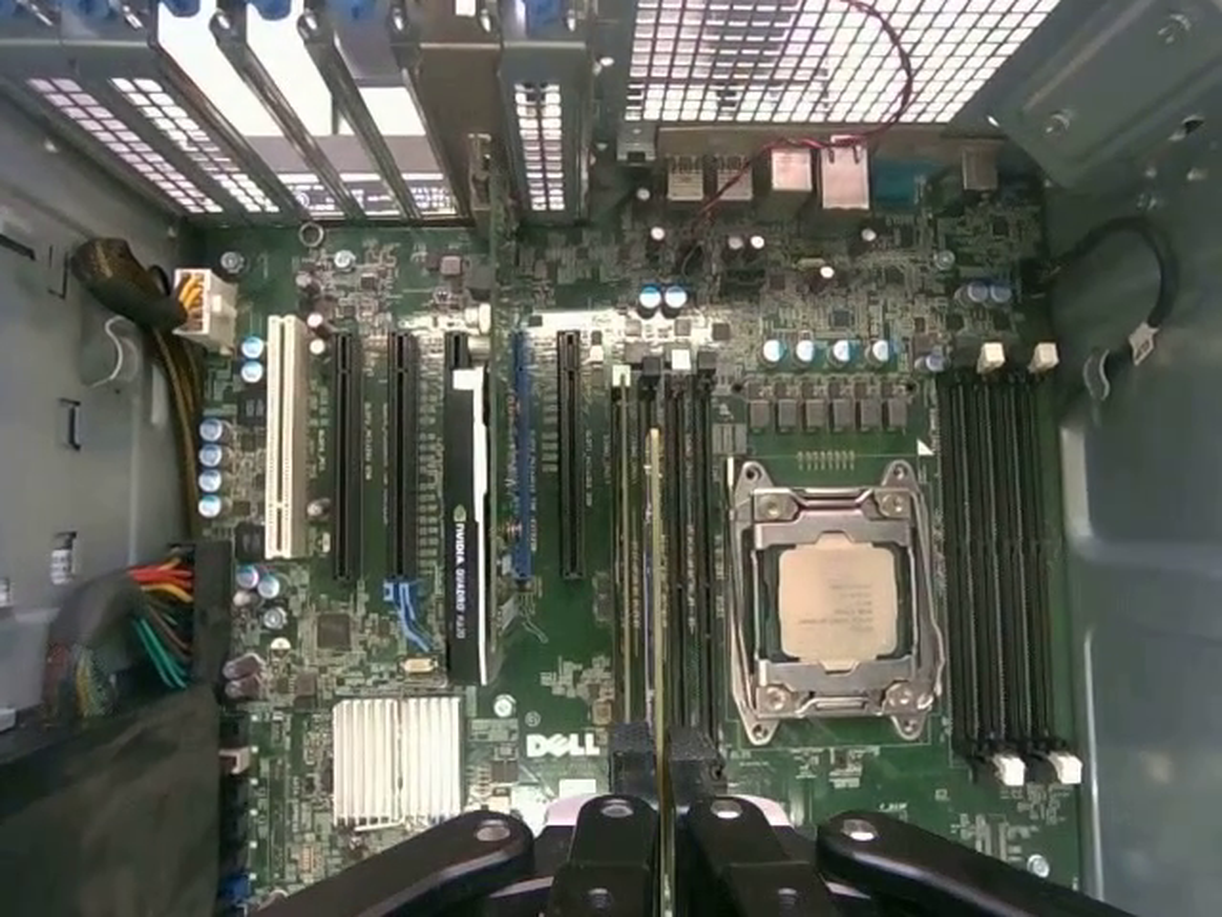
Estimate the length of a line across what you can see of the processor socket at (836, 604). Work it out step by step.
True size: about 8.2 cm
Edges: (836, 490), (836, 715)
Size in the image = 715 - 490 = 225 px
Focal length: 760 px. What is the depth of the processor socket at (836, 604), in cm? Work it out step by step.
Depth = focal length * true size / size in the image = 760 * 8.2 / 225 = 27.7 cm
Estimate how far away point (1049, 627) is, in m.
0.280
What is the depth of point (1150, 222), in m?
0.240
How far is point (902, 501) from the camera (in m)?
0.279
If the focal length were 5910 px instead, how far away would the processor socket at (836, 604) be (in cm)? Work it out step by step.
Depth = focal length * true size / size in the image = 5910 * 8.2 / 225 = 215.4 cm
